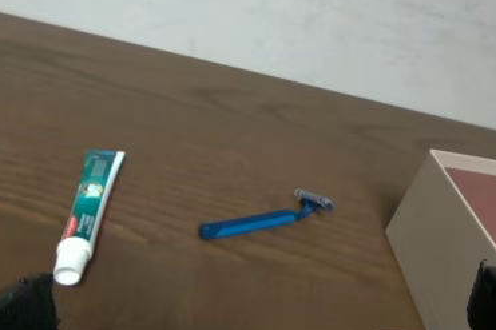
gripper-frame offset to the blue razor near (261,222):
right by 0.006 m, down by 0.142 m and forward by 0.214 m
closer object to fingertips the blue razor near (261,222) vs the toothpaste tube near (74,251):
the toothpaste tube
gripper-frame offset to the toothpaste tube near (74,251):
left by 0.111 m, down by 0.108 m and forward by 0.139 m
